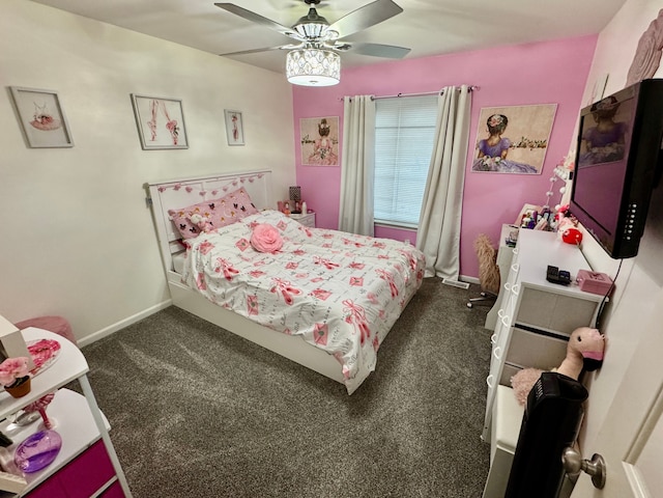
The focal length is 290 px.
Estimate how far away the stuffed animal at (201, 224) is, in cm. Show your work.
Edge pixels: (193, 214), (209, 231)
Actual size ≈ 23.5 cm
Apparent size = √((209 - 193)² + (231 - 214)²) = 23 px
Distance = focal length × actual size / apparent size = 290 × 23.5 / 23 = 296.3 cm
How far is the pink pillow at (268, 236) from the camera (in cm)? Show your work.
Edge pixels: (249, 240), (283, 240)
Actual size ≈ 32.0 cm
Apparent size = 283 - 249 = 34 px
Distance = focal length × actual size / apparent size = 290 × 32.0 / 34 = 272.9 cm
